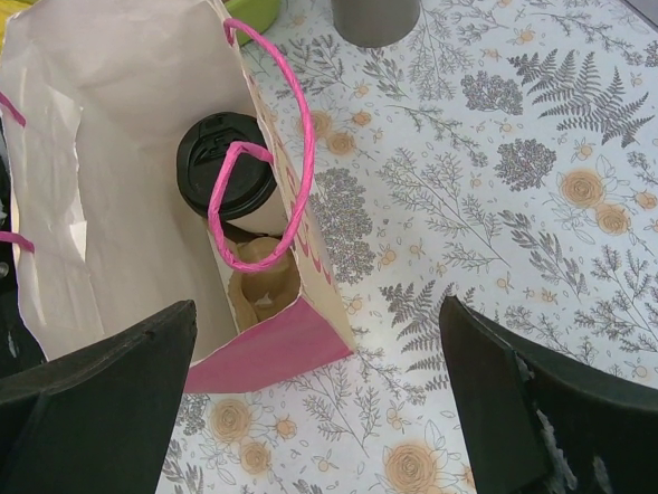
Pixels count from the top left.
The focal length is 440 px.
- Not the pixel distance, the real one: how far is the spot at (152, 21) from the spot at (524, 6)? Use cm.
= 44.0
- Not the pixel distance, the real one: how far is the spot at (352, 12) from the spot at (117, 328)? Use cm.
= 42.0
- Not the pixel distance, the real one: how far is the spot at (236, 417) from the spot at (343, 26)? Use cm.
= 45.0
